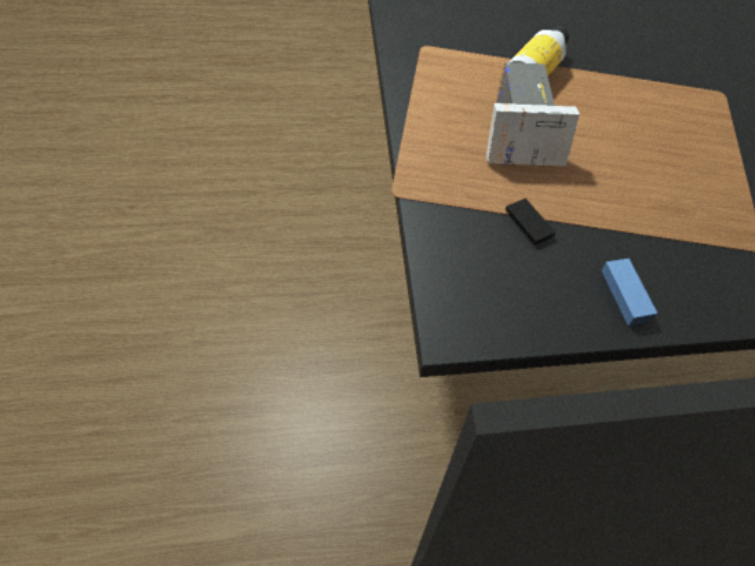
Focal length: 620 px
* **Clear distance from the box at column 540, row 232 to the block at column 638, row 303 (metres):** 0.074 meters
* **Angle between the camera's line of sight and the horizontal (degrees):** 56°
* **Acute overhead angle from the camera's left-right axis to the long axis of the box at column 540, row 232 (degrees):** 62°
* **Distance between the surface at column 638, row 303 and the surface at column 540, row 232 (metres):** 0.149 meters
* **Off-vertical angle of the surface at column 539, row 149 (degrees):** 14°
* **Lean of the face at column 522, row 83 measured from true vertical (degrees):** 90°
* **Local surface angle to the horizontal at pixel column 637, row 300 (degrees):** 0°
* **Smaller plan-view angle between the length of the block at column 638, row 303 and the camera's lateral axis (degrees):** 79°
